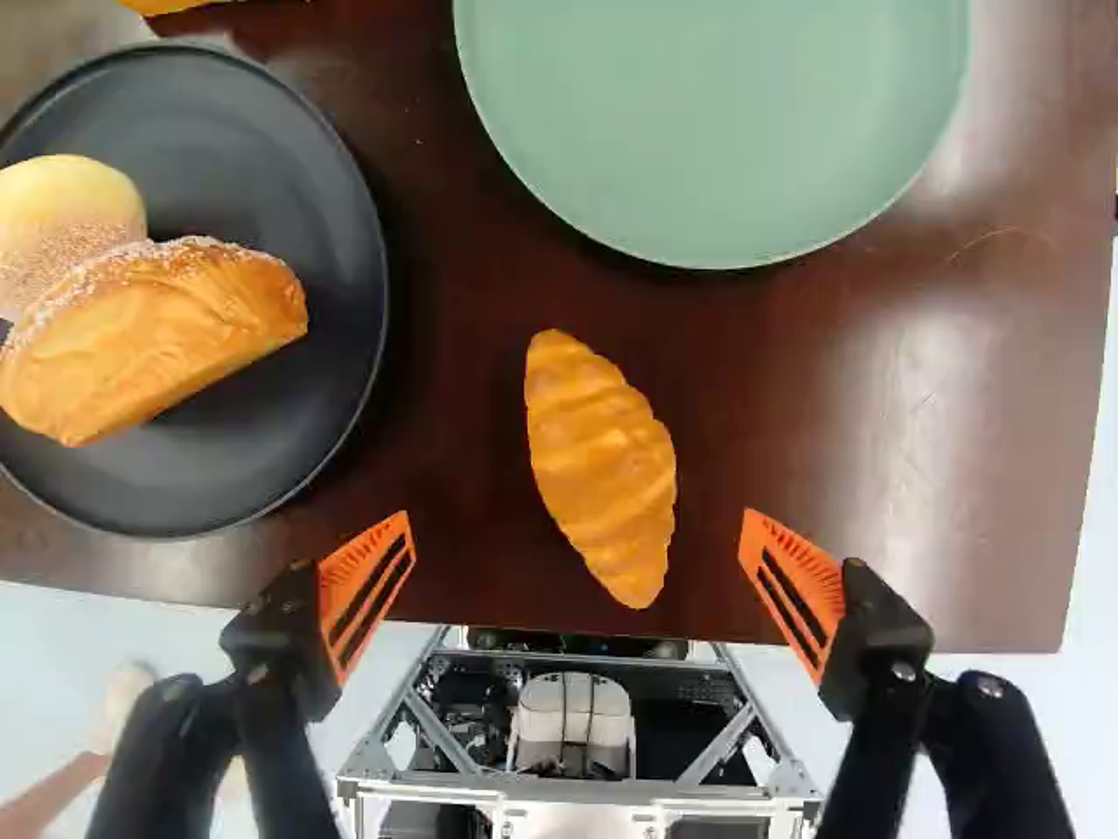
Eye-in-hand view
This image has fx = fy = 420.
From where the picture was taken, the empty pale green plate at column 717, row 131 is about 21.3 cm away.
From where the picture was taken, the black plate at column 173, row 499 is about 22.5 cm away.
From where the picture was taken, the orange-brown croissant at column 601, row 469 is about 18.4 cm away.
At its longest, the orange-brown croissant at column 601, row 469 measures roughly 12.2 cm.
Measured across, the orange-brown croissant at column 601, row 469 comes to 6.7 cm.
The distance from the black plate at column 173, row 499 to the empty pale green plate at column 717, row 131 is 35.3 cm.
